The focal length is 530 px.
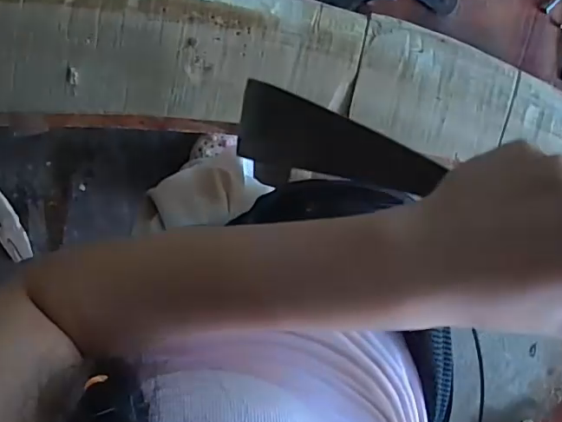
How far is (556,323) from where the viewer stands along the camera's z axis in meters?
0.191

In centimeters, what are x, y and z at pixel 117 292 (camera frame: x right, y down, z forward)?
(-7.6, 3.7, 23.9)

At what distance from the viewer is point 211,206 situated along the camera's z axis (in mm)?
400

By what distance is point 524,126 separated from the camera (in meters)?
0.335

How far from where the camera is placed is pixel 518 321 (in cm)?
19.1

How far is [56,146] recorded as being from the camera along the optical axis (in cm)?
116.9

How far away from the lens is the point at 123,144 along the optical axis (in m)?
1.185

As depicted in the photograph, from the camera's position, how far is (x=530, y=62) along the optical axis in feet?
1.143

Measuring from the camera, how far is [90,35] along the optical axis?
30.5 cm

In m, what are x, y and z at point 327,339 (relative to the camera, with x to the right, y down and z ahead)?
(0.027, 0.073, 0.301)

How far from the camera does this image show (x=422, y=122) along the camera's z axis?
332 mm
